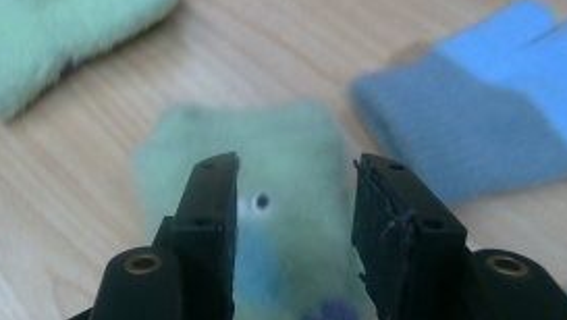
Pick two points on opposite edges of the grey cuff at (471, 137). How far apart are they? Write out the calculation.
Physical size: about 6.4 cm
Endpoints: (387, 69), (529, 185)
Apparent size = sqrt((529 - 387)^2 + (185 - 69)^2) = 183 px
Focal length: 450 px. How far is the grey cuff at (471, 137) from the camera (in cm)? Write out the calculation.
Distance from the camera = focal length * physical size / apparent size = 450 * 6.4 / 183 = 15.7 cm
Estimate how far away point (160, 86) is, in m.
0.184
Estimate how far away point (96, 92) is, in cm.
18.3
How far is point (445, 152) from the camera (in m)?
0.153
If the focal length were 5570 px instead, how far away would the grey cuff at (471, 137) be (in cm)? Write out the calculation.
Distance from the camera = focal length * physical size / apparent size = 5570 * 6.4 / 183 = 194.8 cm
